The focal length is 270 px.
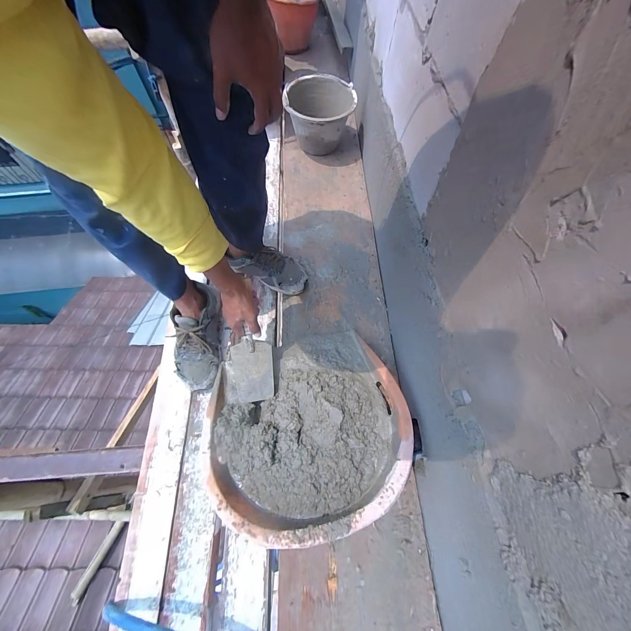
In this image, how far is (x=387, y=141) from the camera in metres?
0.756

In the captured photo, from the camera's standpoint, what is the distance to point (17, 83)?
6.71 inches

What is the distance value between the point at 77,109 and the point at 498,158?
0.433 m

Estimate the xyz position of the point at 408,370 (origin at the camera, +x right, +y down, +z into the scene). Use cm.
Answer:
(22.0, 13.0, 63.5)

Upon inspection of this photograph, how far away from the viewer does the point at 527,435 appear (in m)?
0.308

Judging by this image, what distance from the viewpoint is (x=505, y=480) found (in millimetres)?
336

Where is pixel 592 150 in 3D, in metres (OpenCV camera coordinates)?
(0.234, -0.139, 0.227)

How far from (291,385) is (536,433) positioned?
444mm

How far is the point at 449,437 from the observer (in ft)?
1.490

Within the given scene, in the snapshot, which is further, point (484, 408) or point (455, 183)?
point (455, 183)

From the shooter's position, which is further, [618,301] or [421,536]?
[421,536]

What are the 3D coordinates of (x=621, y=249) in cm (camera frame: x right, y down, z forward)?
(24.0, -5.2, 21.0)

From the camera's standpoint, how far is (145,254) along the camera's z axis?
516mm

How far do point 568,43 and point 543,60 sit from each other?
2.6 centimetres

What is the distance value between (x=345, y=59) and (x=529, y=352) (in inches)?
63.39

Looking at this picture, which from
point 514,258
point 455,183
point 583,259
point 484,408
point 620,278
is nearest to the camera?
point 620,278

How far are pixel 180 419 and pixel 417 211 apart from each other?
2.435 feet

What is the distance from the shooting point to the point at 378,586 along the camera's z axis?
0.525 m

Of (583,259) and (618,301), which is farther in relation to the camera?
(583,259)

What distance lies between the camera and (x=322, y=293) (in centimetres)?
81.2

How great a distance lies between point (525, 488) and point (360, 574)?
421mm

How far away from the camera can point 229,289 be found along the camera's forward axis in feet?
1.649

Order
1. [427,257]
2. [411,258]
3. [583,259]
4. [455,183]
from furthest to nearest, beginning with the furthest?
[411,258]
[427,257]
[455,183]
[583,259]
